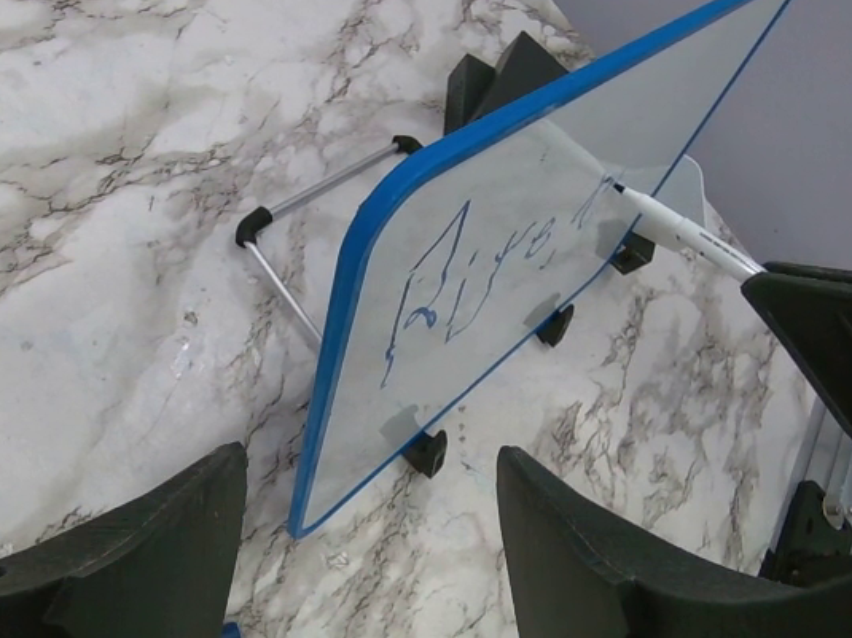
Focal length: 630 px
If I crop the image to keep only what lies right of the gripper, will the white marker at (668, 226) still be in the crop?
yes
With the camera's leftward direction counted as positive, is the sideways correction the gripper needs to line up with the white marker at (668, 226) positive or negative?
negative
